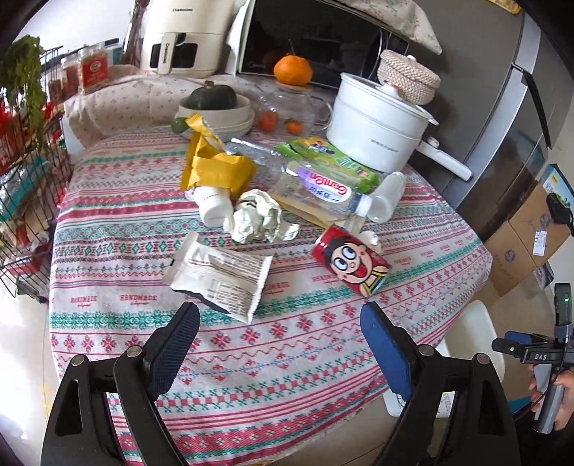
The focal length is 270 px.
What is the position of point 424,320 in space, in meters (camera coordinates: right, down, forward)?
(0.191, 0.118, 0.254)

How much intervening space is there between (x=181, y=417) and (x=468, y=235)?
2.082 feet

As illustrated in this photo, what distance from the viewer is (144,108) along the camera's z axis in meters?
0.412

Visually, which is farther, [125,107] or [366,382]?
[125,107]

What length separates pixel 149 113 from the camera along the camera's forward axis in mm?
425

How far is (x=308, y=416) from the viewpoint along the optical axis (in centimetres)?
15.4

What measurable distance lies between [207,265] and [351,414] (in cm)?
25.8

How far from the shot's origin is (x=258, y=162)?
309 millimetres

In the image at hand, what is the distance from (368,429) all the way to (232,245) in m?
0.549

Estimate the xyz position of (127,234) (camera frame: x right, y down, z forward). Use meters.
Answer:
(-0.199, -0.001, 0.231)

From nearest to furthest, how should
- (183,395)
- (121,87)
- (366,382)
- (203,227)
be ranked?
1. (183,395)
2. (366,382)
3. (203,227)
4. (121,87)

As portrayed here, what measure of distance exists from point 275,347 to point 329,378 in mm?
63

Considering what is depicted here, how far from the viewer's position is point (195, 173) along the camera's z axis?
249 millimetres

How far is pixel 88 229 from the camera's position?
0.701 feet

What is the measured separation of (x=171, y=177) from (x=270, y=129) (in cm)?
26.2

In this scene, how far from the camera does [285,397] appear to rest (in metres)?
0.161

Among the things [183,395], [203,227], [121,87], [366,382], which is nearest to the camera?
[183,395]

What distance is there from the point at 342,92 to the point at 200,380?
541mm

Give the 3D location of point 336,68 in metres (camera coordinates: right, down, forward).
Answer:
(0.135, -0.446, 0.483)

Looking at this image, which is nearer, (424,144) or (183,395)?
(183,395)

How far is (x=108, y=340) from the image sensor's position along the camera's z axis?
5.67 inches

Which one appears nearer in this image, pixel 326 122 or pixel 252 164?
pixel 252 164

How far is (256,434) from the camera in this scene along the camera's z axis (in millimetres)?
133
